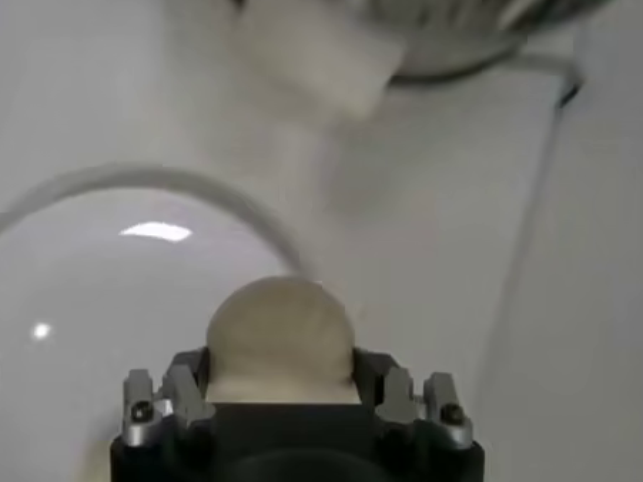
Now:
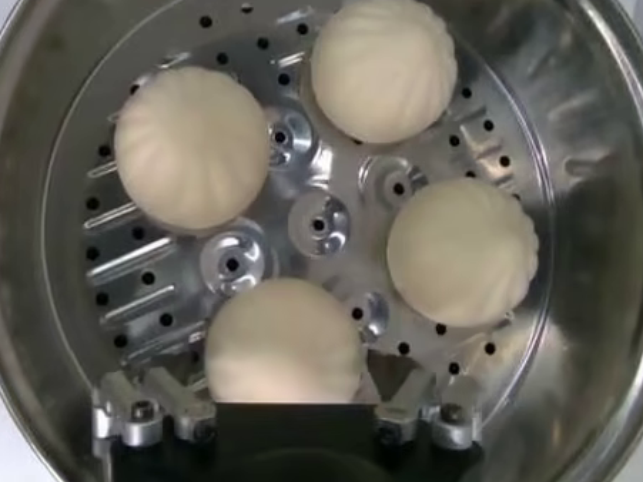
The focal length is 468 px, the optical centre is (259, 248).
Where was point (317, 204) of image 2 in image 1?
out of view
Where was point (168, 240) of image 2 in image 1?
out of view
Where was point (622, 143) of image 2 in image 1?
out of view
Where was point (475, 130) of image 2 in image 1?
out of view
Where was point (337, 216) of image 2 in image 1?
out of view
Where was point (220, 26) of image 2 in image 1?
out of view
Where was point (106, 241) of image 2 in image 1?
out of view
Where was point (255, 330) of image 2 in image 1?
out of view
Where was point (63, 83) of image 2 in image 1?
out of view
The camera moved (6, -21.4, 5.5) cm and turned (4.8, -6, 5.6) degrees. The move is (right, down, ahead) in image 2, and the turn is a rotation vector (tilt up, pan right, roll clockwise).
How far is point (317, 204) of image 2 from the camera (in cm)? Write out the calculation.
Same point in image 1: out of view, so can't triangulate
Estimated depth ≈ 25.0 cm
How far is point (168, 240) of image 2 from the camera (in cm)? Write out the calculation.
Same point in image 1: out of view, so can't triangulate
Estimated depth ≈ 24.1 cm
